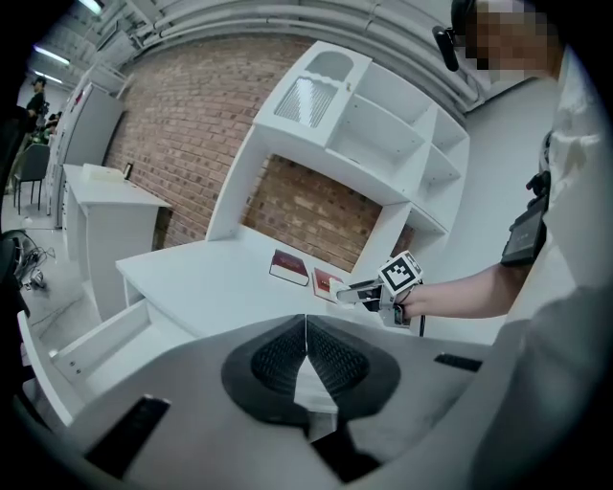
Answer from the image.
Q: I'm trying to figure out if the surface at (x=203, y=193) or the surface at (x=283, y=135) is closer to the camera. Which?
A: surface at (x=283, y=135)
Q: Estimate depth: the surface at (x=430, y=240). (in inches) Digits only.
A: 24.1
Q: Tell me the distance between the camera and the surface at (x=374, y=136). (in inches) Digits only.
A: 24.6
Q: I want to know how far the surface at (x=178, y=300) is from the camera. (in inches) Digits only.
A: 8.7
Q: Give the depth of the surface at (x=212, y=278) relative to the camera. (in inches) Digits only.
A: 13.5
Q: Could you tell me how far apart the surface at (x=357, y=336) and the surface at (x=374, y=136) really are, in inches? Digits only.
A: 35.8
